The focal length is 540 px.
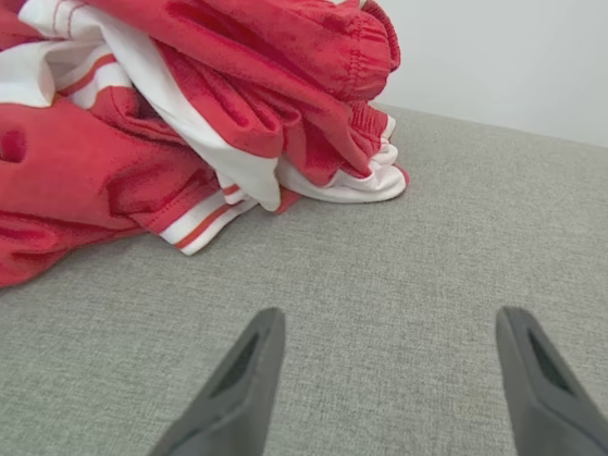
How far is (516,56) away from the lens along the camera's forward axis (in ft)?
1.75

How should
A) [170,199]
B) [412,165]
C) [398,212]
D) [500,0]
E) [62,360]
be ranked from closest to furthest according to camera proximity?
[62,360], [170,199], [398,212], [412,165], [500,0]

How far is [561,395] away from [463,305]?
141mm

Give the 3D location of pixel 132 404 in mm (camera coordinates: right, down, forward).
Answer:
(-56, 57, 177)

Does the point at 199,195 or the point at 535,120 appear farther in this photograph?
the point at 535,120

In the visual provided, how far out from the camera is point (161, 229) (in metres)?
0.23

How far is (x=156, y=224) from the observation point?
224 millimetres

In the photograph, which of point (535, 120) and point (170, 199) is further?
point (535, 120)

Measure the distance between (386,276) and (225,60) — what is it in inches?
4.11

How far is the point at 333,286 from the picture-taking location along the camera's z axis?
218 mm

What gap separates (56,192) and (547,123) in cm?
51.1

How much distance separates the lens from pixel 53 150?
0.657 feet

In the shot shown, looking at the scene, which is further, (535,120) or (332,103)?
(535,120)

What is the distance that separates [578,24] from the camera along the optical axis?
1.659 feet

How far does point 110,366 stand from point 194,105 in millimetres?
97

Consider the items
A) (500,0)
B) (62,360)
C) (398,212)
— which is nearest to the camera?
(62,360)

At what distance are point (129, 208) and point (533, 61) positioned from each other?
1.522 feet

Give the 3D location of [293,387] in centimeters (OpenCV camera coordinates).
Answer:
(-0.4, 5.5, 18.1)

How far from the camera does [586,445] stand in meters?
0.07

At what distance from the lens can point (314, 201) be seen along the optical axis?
270mm

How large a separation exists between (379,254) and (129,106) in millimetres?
115

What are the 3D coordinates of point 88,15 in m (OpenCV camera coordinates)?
(-0.071, -0.071, 0.193)

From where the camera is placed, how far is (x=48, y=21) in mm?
196
